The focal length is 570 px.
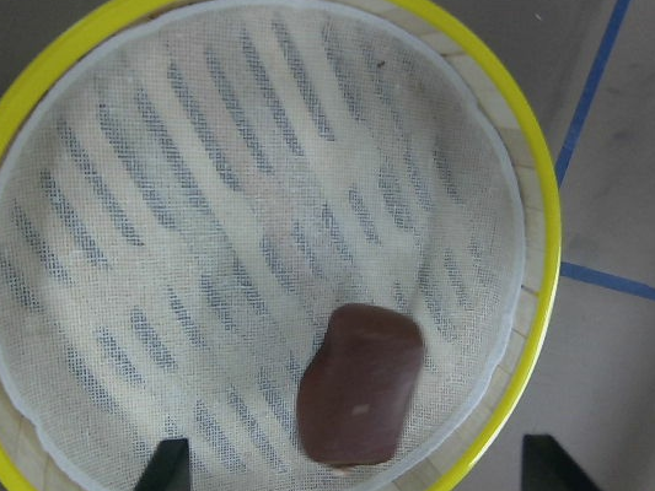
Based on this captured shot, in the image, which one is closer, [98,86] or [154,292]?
[98,86]

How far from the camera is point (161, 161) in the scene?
20.6cm

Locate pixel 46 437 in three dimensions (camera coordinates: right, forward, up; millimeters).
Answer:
(-103, 205, -71)

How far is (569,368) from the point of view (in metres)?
0.42

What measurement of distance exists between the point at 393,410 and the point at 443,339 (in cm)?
3.9

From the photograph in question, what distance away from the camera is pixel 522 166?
9.19 inches

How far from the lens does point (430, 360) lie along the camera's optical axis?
26.0 cm

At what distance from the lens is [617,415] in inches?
17.98

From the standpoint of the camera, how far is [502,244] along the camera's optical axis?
24.9 cm

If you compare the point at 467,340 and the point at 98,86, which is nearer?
the point at 98,86

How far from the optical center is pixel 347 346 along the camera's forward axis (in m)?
0.24

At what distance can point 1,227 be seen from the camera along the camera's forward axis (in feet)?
0.62

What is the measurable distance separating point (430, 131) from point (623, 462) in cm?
38.6

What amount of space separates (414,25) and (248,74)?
0.06 m

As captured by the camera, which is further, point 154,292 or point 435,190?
point 435,190

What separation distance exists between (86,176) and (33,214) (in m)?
0.02

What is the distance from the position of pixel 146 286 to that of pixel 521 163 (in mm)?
156

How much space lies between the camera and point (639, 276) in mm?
425

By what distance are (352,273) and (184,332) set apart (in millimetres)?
74

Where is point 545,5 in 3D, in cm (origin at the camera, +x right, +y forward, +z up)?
(12.7, 33.9, 14.1)

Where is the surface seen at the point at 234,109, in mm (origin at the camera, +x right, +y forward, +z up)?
(-35, 210, 50)

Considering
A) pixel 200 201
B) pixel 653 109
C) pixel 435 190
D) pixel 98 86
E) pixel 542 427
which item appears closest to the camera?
pixel 98 86

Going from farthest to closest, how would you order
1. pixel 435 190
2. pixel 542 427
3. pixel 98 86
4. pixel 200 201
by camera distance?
pixel 542 427, pixel 435 190, pixel 200 201, pixel 98 86
